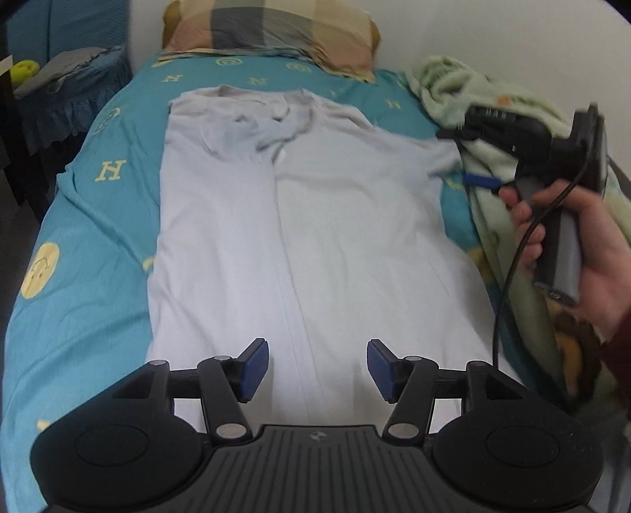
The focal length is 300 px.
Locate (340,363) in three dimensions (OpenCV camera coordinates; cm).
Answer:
(1.7, 7.1, 22.9)

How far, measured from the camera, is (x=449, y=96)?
62.5 cm

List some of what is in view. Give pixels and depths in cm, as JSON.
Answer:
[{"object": "checked pillow", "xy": [275, 31], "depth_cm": 67.4}, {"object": "heaped pale green fleece blanket", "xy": [492, 166], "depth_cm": 41.1}]

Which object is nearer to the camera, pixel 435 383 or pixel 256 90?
pixel 435 383

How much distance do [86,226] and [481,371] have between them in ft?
1.206

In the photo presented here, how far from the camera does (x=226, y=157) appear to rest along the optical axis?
0.324 metres

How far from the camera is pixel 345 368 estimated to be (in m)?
0.228

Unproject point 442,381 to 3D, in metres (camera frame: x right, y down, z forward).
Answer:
(0.042, 0.036, 0.090)

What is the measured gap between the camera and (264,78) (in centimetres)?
57.0

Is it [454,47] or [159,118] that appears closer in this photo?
[159,118]

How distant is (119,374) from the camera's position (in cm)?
18.4

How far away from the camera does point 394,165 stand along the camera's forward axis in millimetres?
427

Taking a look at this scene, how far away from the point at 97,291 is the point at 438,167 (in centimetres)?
50.9

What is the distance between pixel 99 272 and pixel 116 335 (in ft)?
0.238

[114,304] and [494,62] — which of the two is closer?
[114,304]

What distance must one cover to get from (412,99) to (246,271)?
795mm

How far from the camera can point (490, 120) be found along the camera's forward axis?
200 millimetres

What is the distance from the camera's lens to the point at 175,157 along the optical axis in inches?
12.32
